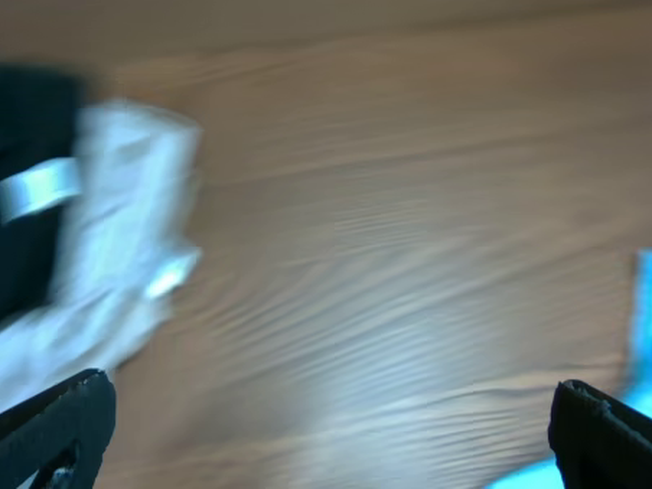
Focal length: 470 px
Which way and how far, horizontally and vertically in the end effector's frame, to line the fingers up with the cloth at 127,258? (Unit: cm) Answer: 15 to the left and 9 down
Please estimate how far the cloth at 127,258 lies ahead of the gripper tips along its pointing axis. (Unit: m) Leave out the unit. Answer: 0.21
